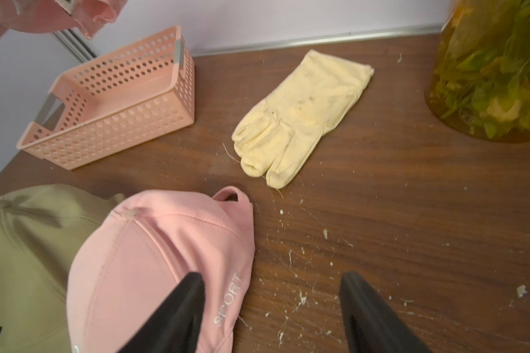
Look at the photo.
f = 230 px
If the arms must not cross, with one working from the image's left and the other from its right, which object goes to the right arm, the pink baseball cap at (167, 234) or the cream glove?
the cream glove
Dragging the mouse pointer from the pink baseball cap at (167, 234) to the cream glove in this image, which way would it move, left or right?
right
Cropping in from just one edge, from which edge, bottom or top, would the cream glove survive longer than the pink baseball cap at (167, 234)?
bottom
